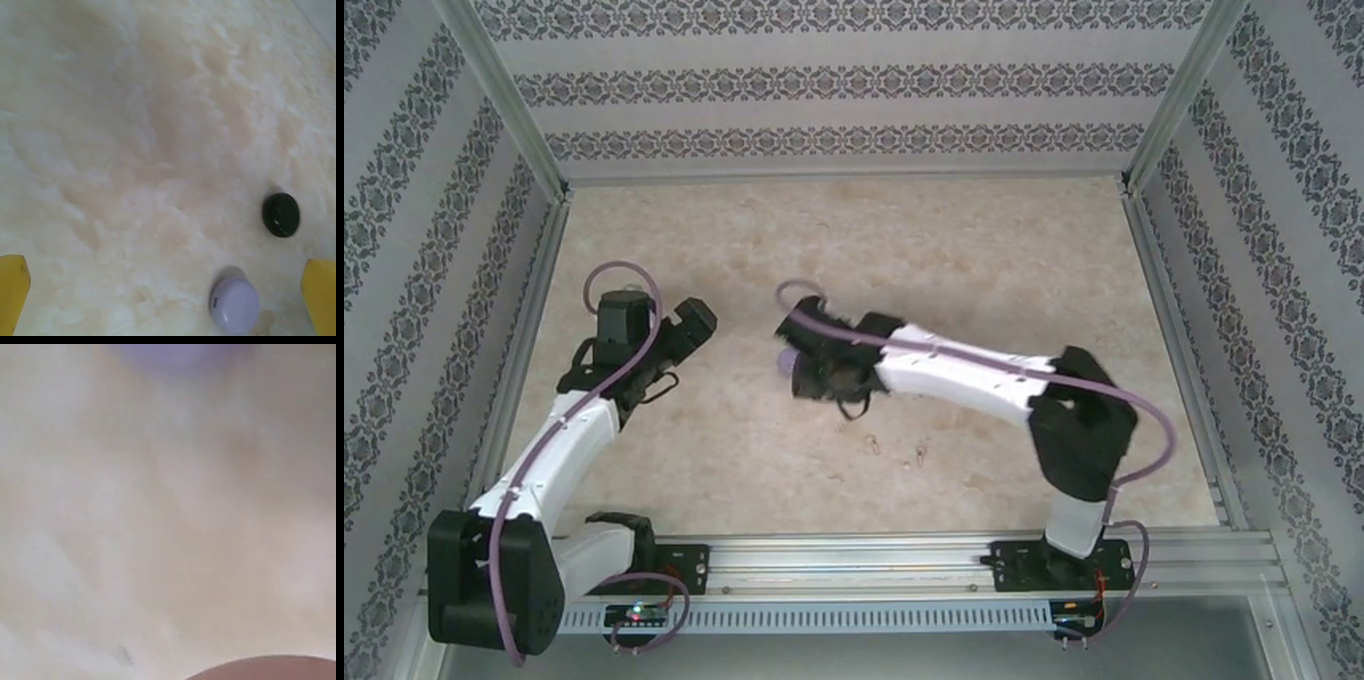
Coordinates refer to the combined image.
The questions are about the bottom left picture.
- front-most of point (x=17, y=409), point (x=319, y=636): Point (x=319, y=636)
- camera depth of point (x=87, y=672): 210 millimeters
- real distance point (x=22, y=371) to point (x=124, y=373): 33 millimeters
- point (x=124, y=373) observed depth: 192 millimeters
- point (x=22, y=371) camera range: 205 millimeters
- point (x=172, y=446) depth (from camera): 189 millimeters
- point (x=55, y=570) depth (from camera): 210 millimeters
